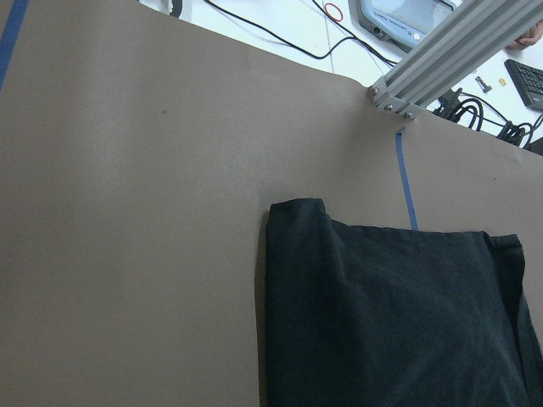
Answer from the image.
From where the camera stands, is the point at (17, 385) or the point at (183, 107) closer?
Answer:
The point at (17, 385)
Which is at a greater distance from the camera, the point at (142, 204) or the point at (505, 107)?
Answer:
The point at (505, 107)
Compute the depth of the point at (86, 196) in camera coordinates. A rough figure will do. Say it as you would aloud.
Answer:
Two hundred seventy-eight millimetres
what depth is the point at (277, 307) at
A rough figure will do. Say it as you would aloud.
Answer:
Three hundred four millimetres
